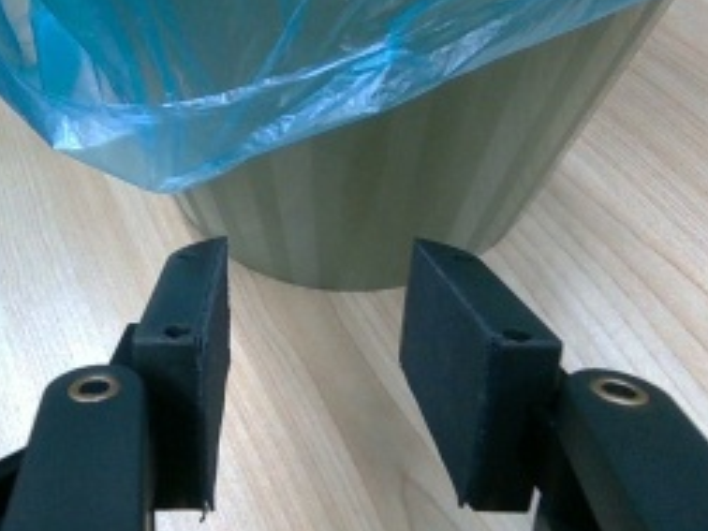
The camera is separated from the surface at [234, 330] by 22.0 centimeters.
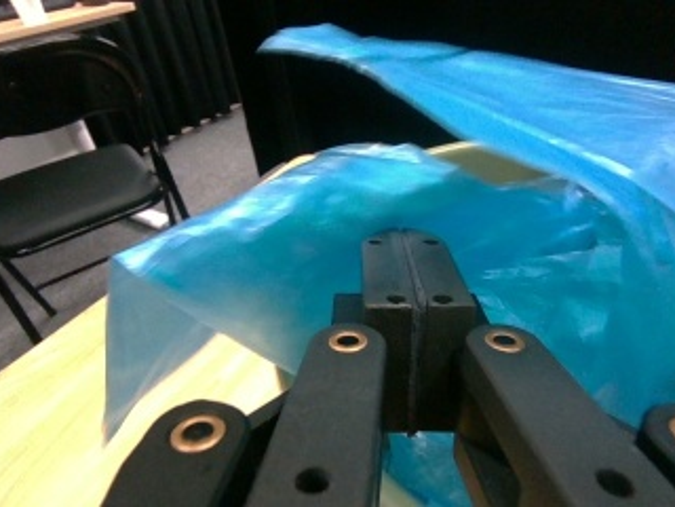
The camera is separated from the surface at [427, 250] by 10.1 centimeters.
